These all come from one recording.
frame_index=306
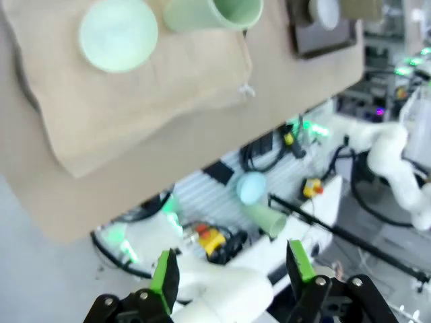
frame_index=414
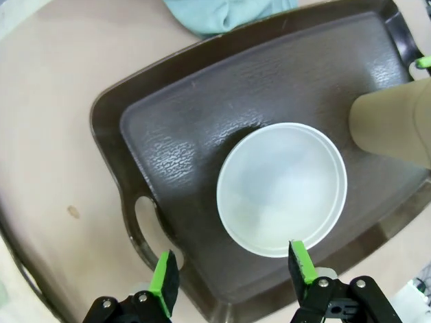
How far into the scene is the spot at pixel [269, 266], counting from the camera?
Roughly 260 millimeters

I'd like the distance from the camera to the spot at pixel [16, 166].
Roughly 200 millimeters

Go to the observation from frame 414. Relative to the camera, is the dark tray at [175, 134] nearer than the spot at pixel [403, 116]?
No

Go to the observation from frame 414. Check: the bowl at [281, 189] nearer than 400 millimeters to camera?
Yes

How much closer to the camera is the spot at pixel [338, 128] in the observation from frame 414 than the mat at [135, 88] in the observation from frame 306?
145 millimeters

